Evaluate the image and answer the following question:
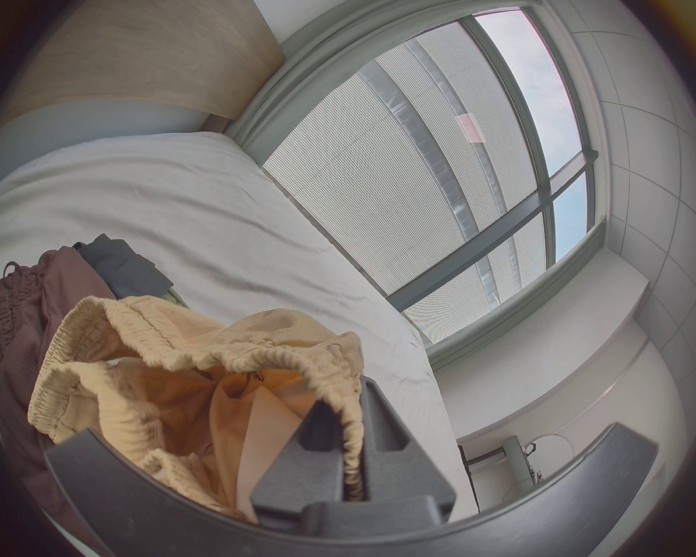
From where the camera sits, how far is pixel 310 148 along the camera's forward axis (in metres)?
0.928

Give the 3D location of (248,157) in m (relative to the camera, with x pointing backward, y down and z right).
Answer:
(-0.786, -0.602, -0.494)

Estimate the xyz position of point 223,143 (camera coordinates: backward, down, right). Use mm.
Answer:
(-633, -588, -544)

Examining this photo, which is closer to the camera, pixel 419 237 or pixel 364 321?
pixel 364 321

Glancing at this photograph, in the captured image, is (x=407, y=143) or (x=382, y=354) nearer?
(x=382, y=354)

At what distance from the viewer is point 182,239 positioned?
0.303 m

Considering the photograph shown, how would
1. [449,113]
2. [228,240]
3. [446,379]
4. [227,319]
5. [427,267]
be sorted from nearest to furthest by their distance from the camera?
[227,319], [228,240], [449,113], [427,267], [446,379]

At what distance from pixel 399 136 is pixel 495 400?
2331mm

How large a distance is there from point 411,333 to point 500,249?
39.41 inches

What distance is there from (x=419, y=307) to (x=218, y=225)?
1497 mm

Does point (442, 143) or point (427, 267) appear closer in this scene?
point (442, 143)

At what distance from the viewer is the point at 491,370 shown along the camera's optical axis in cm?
155.9

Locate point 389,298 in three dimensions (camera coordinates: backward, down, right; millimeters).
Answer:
(-1574, 166, 343)

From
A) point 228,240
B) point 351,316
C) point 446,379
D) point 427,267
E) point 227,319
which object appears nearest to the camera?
point 227,319

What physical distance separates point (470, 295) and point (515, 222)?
0.713 m

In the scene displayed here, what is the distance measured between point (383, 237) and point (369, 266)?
23.7 cm

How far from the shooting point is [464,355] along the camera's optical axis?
1759 mm

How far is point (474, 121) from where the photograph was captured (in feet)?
2.796

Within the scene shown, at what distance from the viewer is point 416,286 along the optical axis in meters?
1.468

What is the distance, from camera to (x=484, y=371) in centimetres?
159.1

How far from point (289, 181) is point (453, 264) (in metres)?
1.276

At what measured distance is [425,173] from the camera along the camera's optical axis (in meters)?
1.049

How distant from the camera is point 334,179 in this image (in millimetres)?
1040
